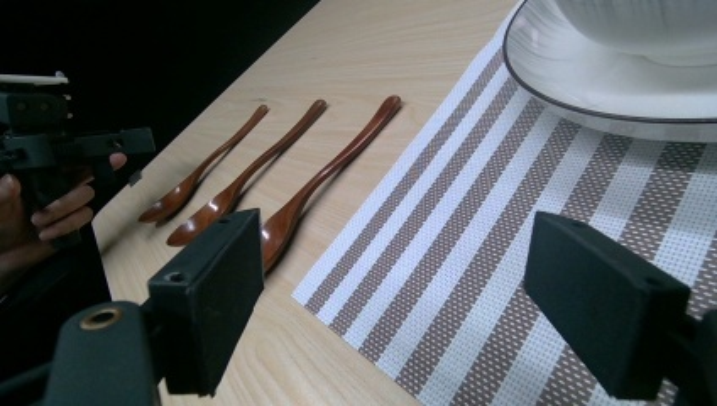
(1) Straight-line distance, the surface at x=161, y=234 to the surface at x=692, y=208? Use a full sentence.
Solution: The actual distance between the surface at x=161, y=234 and the surface at x=692, y=208 is close to 39.0 centimeters.
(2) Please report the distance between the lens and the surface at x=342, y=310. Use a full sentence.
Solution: In this image, the depth of the surface at x=342, y=310 is roughly 17.7 centimeters.
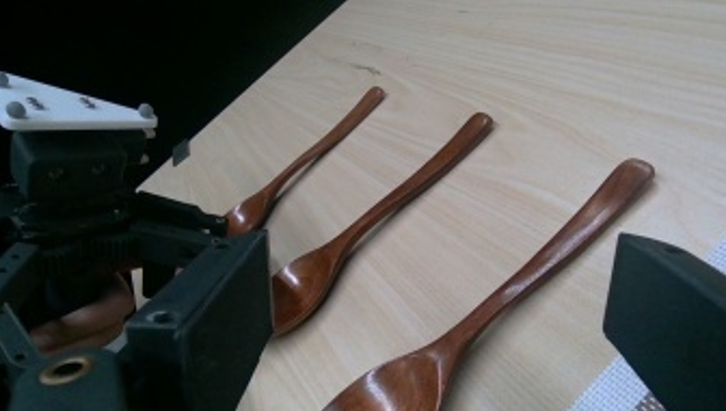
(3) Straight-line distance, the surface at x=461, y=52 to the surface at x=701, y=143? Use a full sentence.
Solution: The actual distance between the surface at x=461, y=52 and the surface at x=701, y=143 is close to 19.0 centimeters.
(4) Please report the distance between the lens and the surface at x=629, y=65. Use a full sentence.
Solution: In this image, the depth of the surface at x=629, y=65 is roughly 23.7 centimeters.
